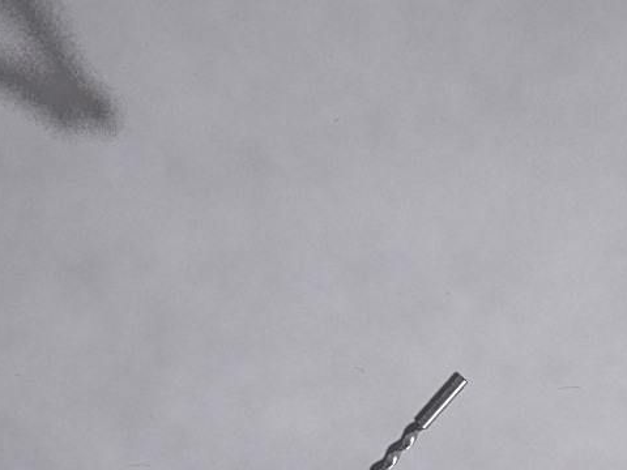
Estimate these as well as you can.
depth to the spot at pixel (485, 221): 33.8 cm.
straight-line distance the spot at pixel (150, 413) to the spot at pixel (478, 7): 29.7 cm.
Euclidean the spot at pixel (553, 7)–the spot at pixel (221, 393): 28.5 cm.
